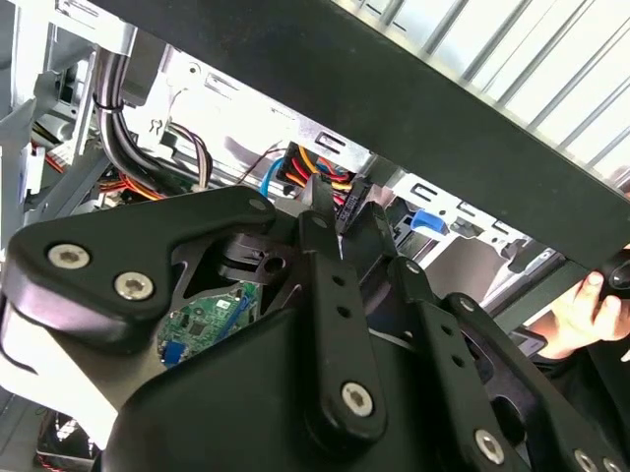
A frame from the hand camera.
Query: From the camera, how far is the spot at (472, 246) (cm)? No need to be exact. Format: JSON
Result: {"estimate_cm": 27}
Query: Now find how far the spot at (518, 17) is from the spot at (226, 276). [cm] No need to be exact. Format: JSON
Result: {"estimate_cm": 30}
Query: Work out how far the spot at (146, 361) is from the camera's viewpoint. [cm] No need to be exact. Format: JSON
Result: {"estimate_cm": 7}
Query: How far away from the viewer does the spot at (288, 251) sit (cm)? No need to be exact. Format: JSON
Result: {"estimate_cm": 11}
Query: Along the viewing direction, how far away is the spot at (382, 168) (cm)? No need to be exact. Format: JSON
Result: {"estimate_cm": 16}
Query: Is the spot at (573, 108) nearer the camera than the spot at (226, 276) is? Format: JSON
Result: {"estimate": false}
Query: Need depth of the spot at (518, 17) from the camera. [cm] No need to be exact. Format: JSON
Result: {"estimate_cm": 28}
